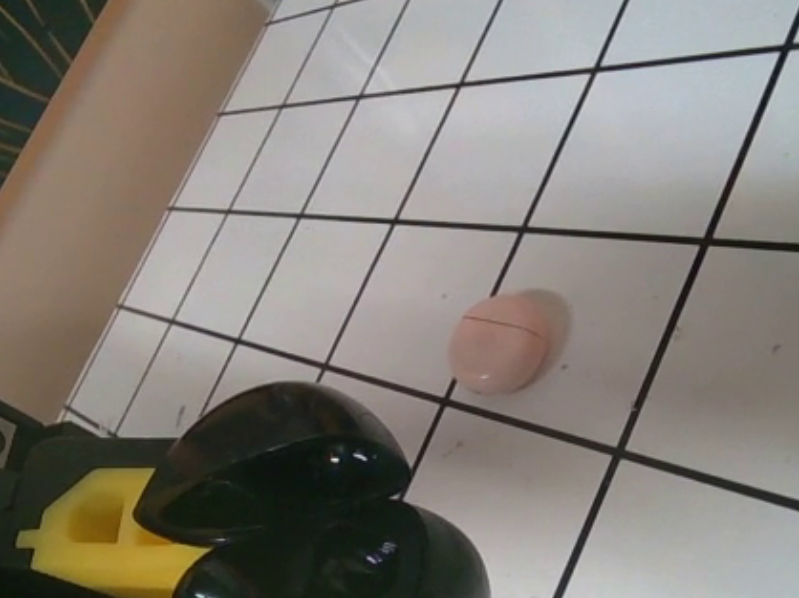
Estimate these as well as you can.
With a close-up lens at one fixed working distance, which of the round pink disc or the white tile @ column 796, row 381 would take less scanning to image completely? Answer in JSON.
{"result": "the round pink disc"}
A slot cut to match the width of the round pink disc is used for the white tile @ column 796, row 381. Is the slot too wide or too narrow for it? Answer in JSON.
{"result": "too narrow"}
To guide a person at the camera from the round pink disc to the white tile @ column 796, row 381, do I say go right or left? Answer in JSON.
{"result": "right"}
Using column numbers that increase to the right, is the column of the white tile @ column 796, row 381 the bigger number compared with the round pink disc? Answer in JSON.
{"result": "yes"}
